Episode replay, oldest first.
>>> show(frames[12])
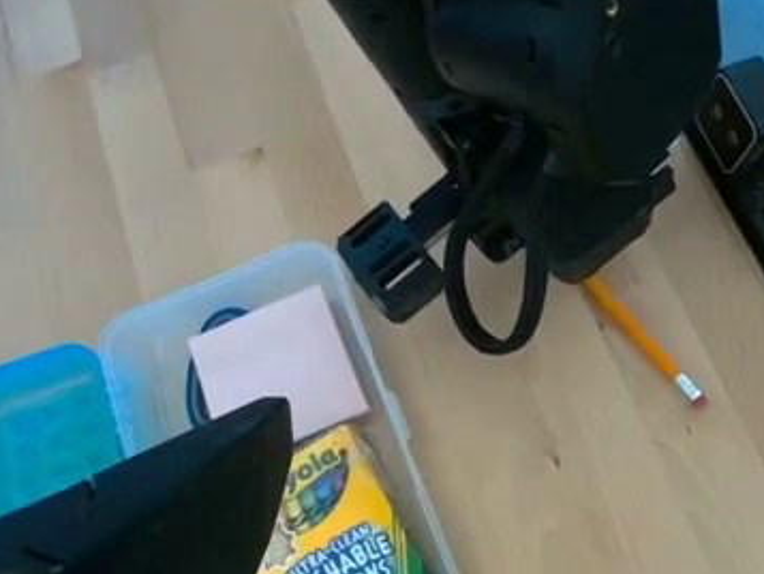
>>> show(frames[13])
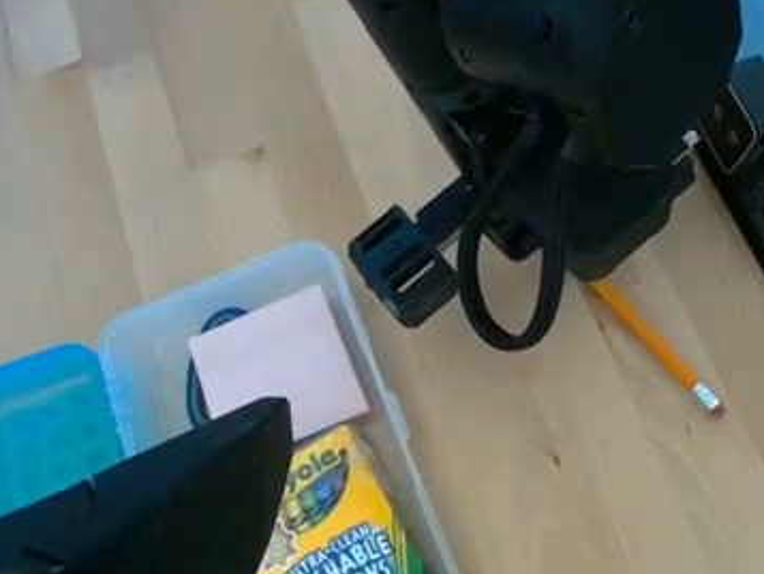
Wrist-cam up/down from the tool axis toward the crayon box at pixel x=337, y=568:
down
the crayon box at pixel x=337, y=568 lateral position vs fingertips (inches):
3.0 to the left
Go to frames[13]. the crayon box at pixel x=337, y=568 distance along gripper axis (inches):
6.3
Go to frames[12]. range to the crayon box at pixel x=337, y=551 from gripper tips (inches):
9.4
